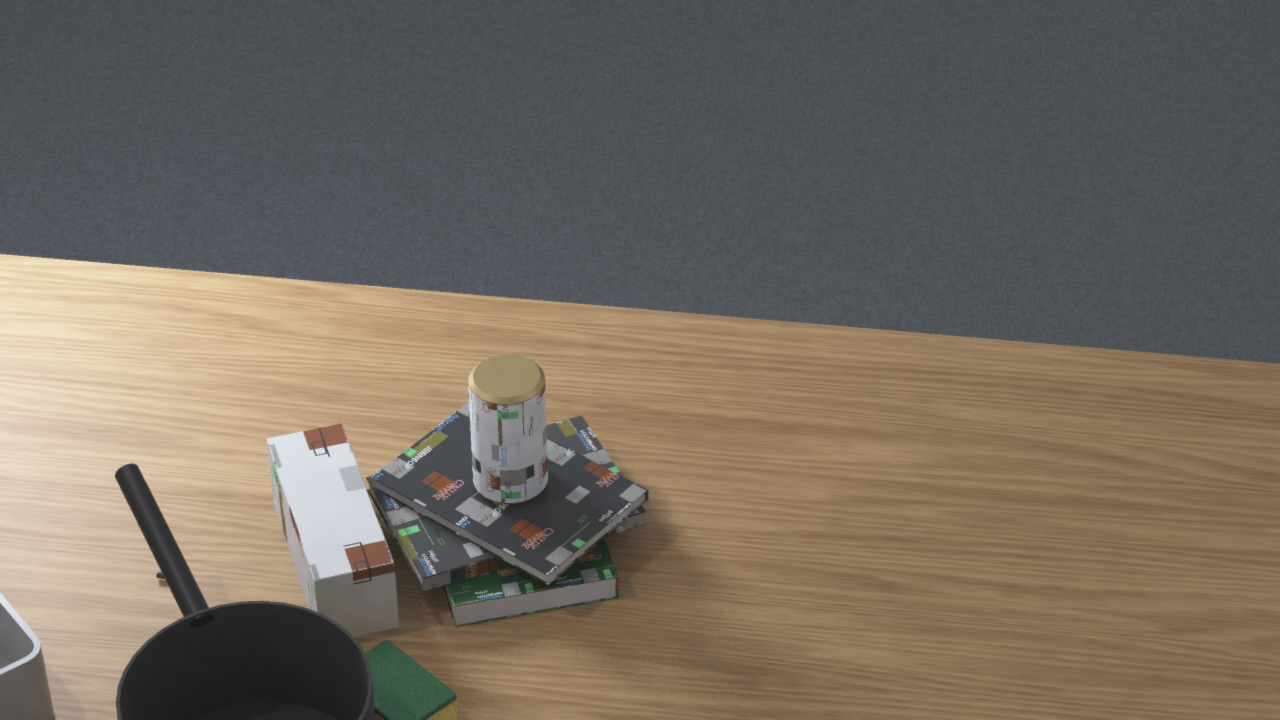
(1) Depth reading at the book seen at [518, 528], in m? Tell me briefly.
Solution: Depth: 2.39 m.
(2) What's the spatial distance between the box seen at [333, 530] and the point at [730, 483], in m? Tell me briefly.
Solution: About 0.38 m, straight-line.
(3) Camera-to-can seen at [508, 428] range, in m? Tell me briefly.
Solution: I'd say 2.35 m.
(4) Note to self: check how much farther the point at [457, 302] is from the camera than the box seen at [333, 530]. Use m. Tell me briefly.
Solution: The point at [457, 302] sits 0.37 m further back.
